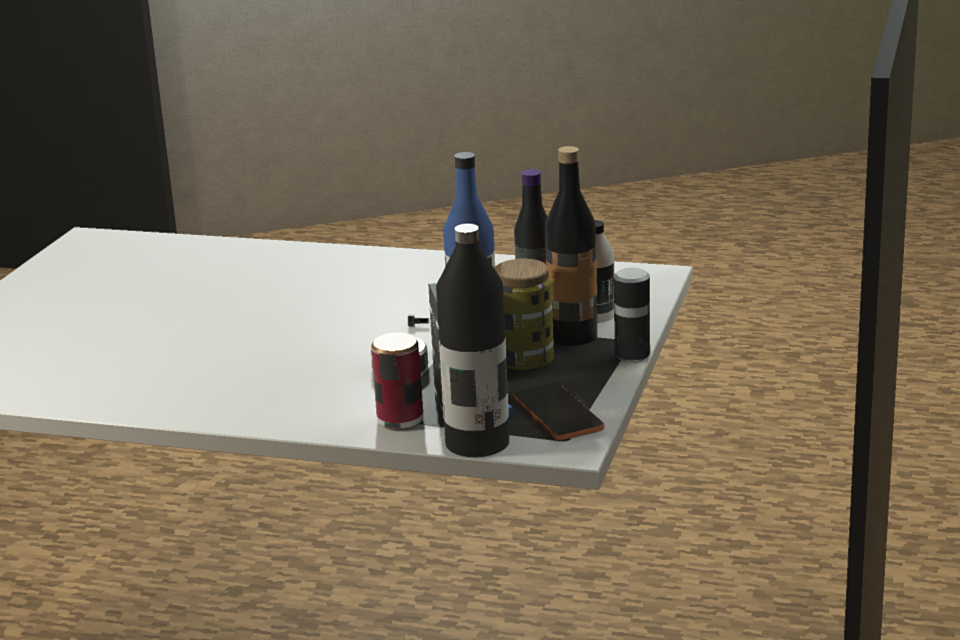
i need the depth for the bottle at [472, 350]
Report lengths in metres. 2.22
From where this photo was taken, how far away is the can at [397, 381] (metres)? 2.33
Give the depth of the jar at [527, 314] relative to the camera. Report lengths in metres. 2.47
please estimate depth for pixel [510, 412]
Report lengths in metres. 2.38
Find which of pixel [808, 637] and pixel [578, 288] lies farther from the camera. pixel [808, 637]
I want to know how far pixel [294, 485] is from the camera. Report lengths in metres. 3.80
